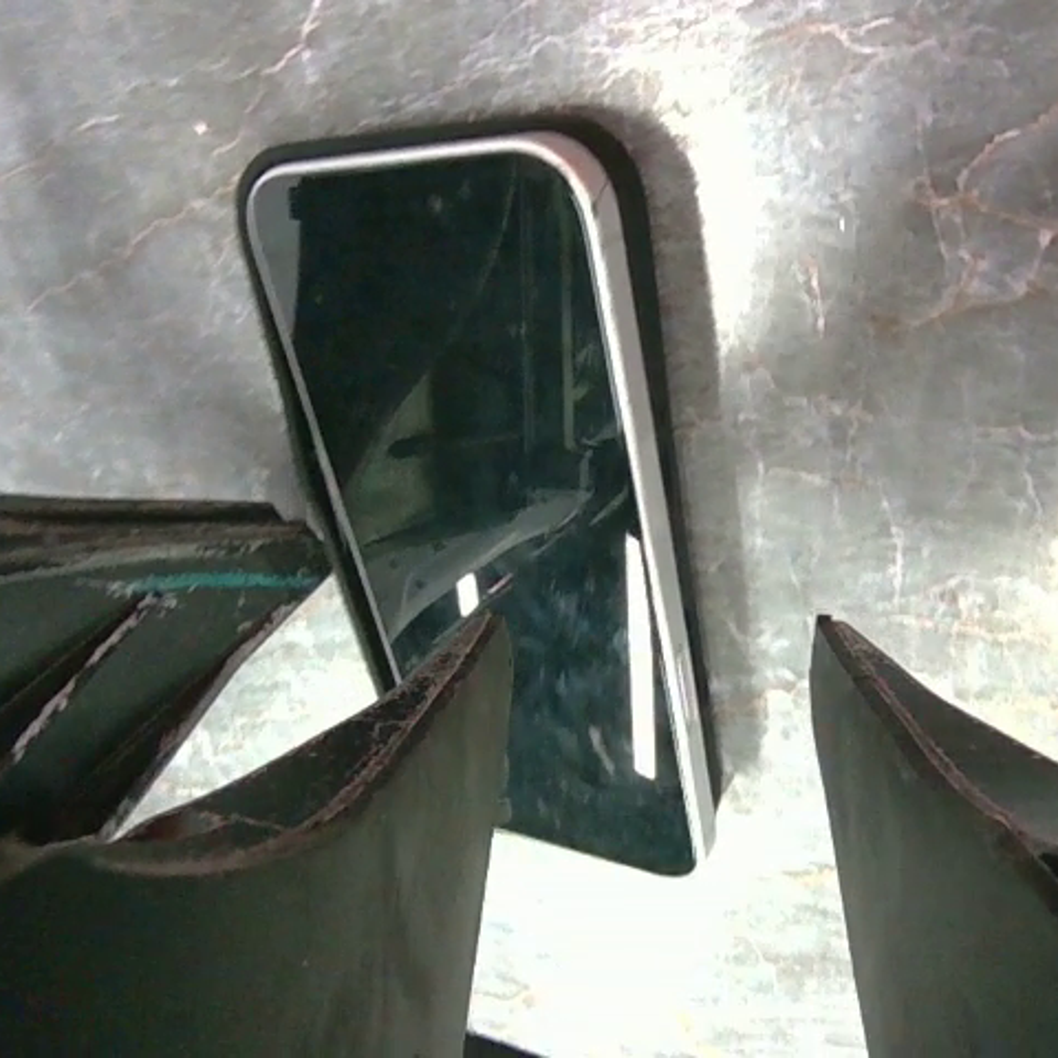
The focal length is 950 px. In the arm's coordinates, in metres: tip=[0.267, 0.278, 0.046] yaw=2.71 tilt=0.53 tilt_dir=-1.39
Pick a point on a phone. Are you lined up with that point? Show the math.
Phone: pixel (459, 318)
Going straight down, the gripper lands at: (721, 542)
Offset right in the picture ~ -0.042 m
Offset up in the picture ~ 0.043 m
Picture right, in the arm's axes = (cos(yaw), sin(yaw)) = (cos(2.71), sin(2.71)) = (-0.908, 0.418)
Picture up, in the arm's axes = (-sin(yaw), cos(yaw)) = (-0.418, -0.908)
Move = offset right * picture right + offset up * picture up = -0.042 * (-0.908, 0.418) + 0.043 * (-0.418, -0.908) = (0.020, -0.057) m
Goal = tip + move = (0.267, 0.278) + (0.020, -0.057) = (0.287, 0.221) m
Length of the move = sqrt(0.020**2 + (-0.057)**2) = 0.060 m
Lined up (within 0.02 m)? 0.060 >= 0.02, so no
